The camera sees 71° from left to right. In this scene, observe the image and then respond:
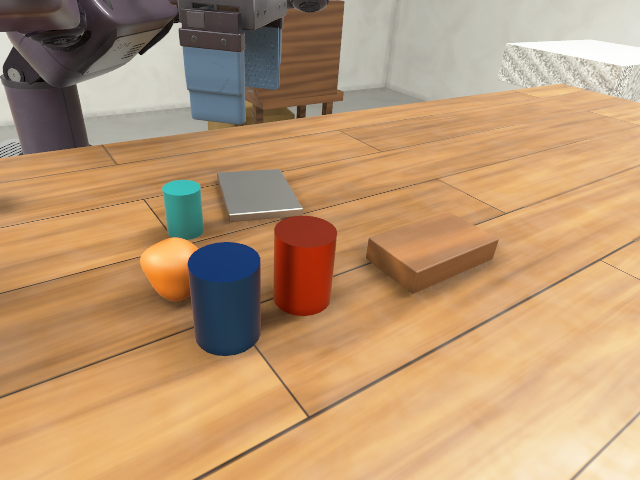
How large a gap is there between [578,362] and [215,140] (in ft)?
2.25

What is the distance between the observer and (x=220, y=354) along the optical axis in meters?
0.39

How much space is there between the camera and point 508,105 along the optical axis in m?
1.24

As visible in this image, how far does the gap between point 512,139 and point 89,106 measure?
3.29 m

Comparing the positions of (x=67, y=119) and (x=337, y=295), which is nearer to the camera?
(x=337, y=295)

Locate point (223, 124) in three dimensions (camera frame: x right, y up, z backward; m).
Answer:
(-0.577, 0.691, -2.699)

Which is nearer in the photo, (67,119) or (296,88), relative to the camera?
(67,119)

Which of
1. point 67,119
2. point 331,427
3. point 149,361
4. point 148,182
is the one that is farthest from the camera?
point 67,119

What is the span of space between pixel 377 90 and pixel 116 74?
2.57 m

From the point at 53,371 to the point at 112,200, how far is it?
0.31 metres

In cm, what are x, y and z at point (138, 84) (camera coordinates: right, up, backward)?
(-140.2, 120.1, -348.7)

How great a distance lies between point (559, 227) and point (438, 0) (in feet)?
13.58

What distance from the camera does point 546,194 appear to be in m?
0.74

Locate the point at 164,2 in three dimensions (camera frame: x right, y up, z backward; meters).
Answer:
(-0.371, 0.566, -1.077)

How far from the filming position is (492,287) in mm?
507

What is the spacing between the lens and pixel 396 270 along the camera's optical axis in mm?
497

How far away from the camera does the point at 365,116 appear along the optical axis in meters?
1.06

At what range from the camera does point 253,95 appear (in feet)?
7.52

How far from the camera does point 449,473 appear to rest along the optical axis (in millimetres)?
315

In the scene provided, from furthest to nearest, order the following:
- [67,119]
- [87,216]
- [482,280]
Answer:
[67,119] > [87,216] > [482,280]

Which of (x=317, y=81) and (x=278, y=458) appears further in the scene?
(x=317, y=81)

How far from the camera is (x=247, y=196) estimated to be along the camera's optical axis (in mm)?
634

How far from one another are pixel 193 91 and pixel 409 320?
28.9 cm
